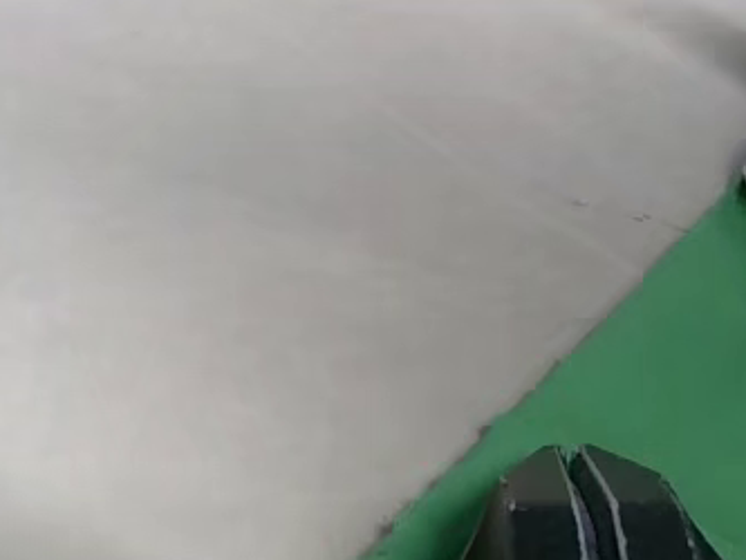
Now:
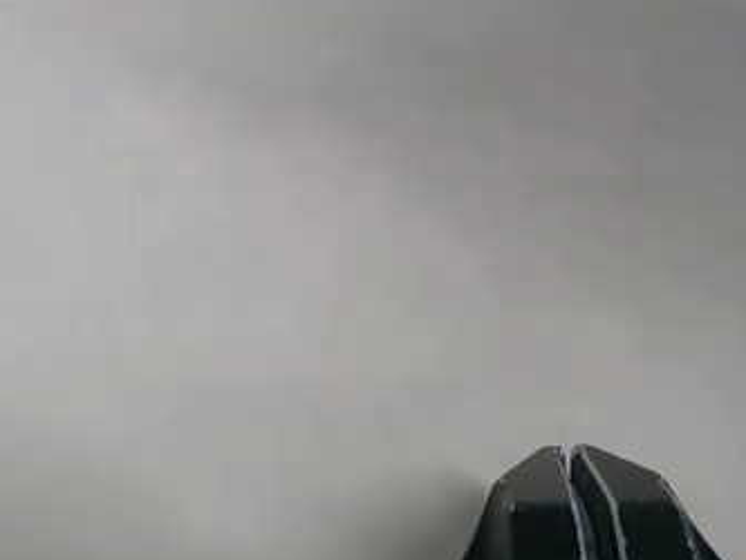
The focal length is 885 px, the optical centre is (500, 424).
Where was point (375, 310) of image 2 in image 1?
[167, 488]
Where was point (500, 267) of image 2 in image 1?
[357, 410]
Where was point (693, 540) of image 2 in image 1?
on the gripper
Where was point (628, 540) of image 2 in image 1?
on the gripper
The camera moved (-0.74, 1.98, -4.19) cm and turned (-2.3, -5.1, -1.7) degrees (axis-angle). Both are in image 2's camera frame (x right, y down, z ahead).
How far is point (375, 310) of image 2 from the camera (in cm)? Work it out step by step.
Match in image 1: (167, 488)
Lens distortion: small
Without the rotation = (167, 488) rotated by (2.3, 5.1, 1.7) degrees = (254, 443)
Shift in y = 443 - 310 = 133 px
Pixels from centre = 443 - 424 = 19 px
Depth = (focal length * move down - pixels from centre * move ahead) / shift = (885 * 1.98 - 19 * (-4.19)) / 133 = (1752.3 - (-79.61)) / 133 = 1831.91 / 133 = 13.8 cm
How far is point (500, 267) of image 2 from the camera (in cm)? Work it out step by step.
Match in image 1: (357, 410)
Lens distortion: small
Without the rotation = (357, 410) rotated by (2.3, 5.1, 1.7) degrees = (438, 372)
Shift in y = 372 - 267 = 105 px
Pixels from centre = 372 - 424 = -52 px
Depth = (focal length * move down - pixels from centre * move ahead) / shift = (885 * 1.98 - (-52) * (-4.19)) / 105 = (1752.3 - 217.88) / 105 = 1534.42 / 105 = 14.6 cm
